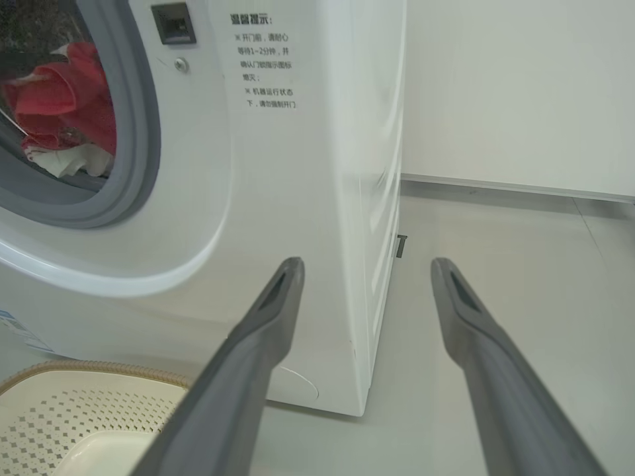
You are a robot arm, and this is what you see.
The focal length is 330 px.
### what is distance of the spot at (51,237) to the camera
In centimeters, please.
around 35.9 centimeters

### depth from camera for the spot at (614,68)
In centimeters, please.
around 50.6 centimeters

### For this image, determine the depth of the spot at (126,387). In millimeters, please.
around 393 millimeters

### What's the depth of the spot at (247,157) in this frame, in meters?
around 0.204 meters

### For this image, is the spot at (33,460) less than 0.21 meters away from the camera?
no

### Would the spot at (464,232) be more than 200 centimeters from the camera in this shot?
no

